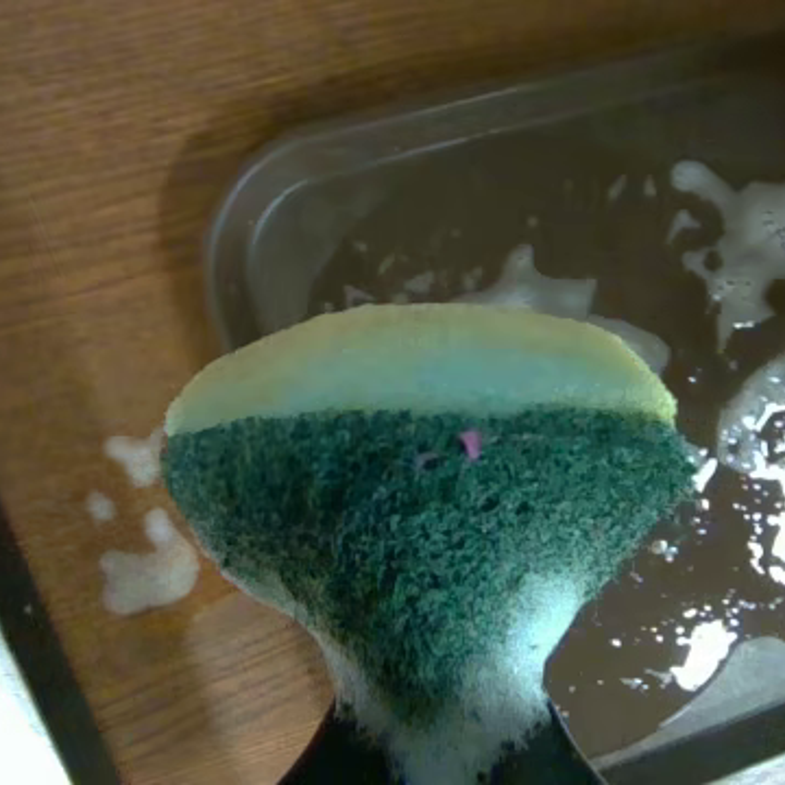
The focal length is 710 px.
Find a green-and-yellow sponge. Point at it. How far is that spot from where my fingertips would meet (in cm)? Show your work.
Where the fingertips would meet: pixel (442, 644), depth ≈ 9.5 cm
Green-and-yellow sponge: pixel (428, 502), depth ≈ 7.2 cm
Forward = object depth − fingertip depth = 7.2 − 9.5 = -2.3 cm
Right of the fingertips ≈ -0.1 cm
Down from the fingertips ≈ -2.3 cm
Total distance = √(forward² + right² + down²) = √((-2.3)² + (-0.1)² + (-2.3)²) = 3.3 cm
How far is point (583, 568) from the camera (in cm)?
7.8
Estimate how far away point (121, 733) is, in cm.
27.1
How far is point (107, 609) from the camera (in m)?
0.26
